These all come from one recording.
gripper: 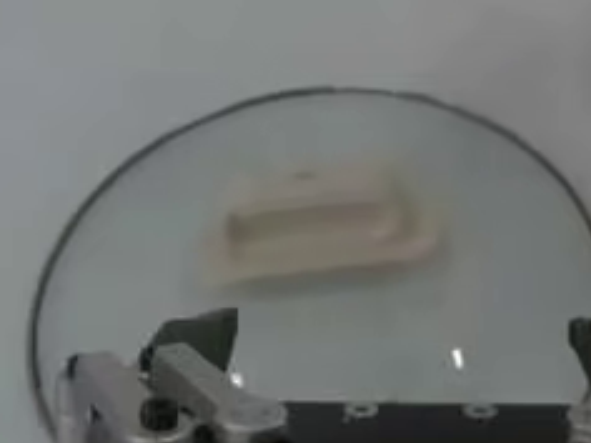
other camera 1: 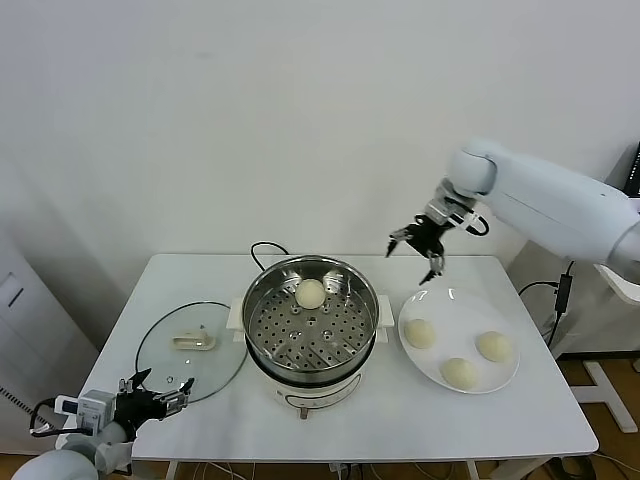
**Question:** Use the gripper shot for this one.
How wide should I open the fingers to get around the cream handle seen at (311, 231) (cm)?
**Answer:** That'd be about 5.0 centimetres.

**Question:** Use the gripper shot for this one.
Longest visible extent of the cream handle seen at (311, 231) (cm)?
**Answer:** Roughly 9.9 centimetres at its longest.

